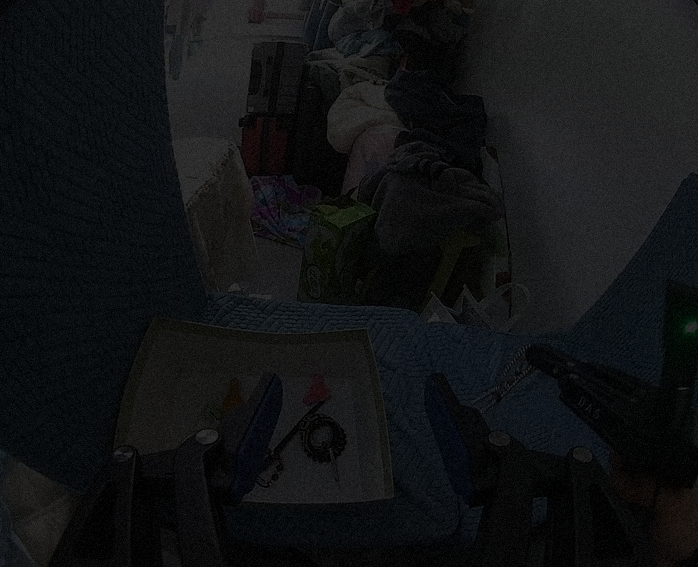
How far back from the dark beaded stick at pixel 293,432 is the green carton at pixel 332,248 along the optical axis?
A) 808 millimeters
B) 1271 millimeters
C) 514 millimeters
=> C
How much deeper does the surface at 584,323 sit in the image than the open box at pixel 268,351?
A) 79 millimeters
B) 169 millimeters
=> B
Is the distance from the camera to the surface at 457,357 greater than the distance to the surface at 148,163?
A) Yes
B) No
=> A
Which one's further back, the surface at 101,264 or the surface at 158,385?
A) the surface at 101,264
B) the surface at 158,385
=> B
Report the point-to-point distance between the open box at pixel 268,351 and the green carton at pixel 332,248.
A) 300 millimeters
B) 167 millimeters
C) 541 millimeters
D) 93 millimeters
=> C
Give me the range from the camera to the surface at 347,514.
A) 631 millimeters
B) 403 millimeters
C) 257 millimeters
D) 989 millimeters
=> C
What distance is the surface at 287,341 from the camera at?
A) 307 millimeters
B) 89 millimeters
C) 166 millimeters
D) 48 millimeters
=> A
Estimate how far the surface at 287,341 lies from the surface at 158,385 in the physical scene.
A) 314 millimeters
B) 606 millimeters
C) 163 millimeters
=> C
